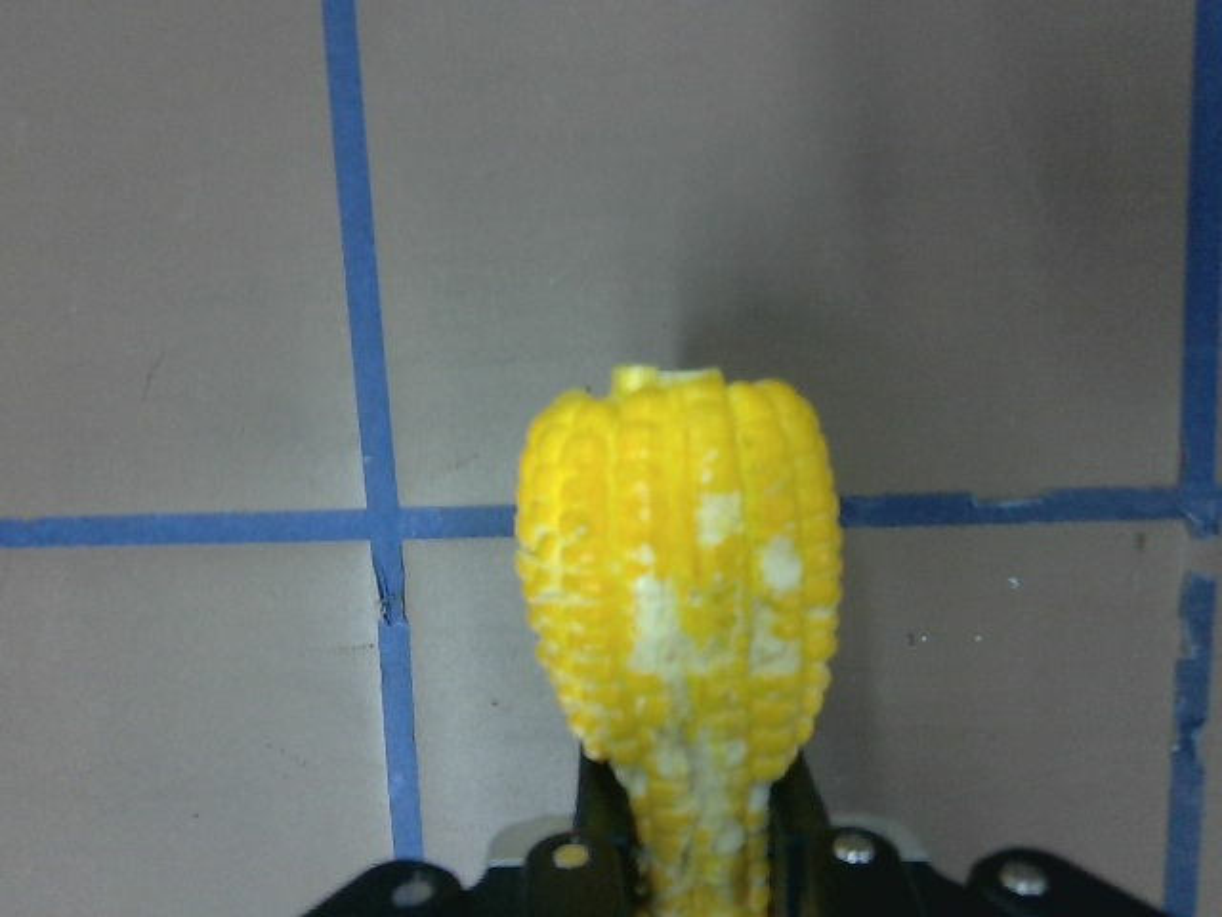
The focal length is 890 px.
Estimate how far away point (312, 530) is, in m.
0.276
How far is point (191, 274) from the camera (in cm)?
26.9
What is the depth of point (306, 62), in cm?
25.7
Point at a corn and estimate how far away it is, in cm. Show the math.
Position in the image: (680, 530)
Endpoints: (539, 641), (835, 641)
Apparent size = 835 - 539 = 296 px
Actual size: about 4.3 cm
Depth = focal length * actual size / apparent size = 890 * 4.3 / 296 = 12.9 cm
